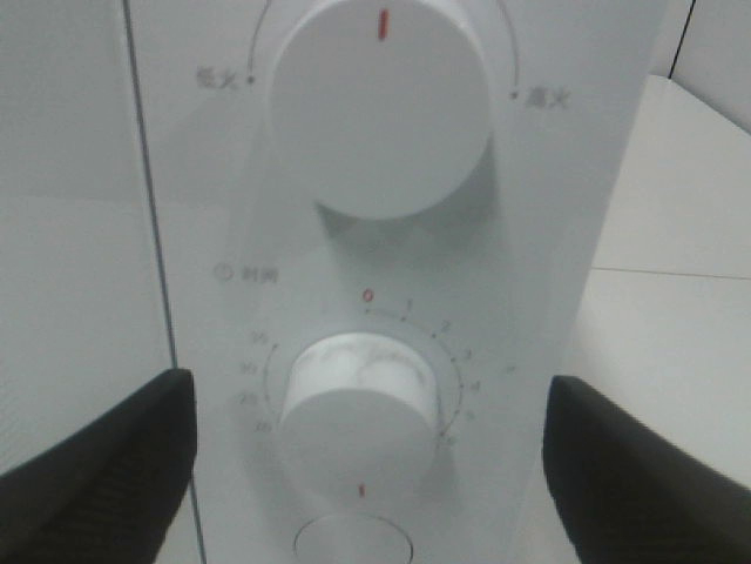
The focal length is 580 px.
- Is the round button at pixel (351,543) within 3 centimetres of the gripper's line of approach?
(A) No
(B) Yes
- A
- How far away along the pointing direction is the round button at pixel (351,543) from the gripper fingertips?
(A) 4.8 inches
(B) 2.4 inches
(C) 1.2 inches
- C
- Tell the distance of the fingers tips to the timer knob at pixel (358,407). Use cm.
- 0.5 centimetres
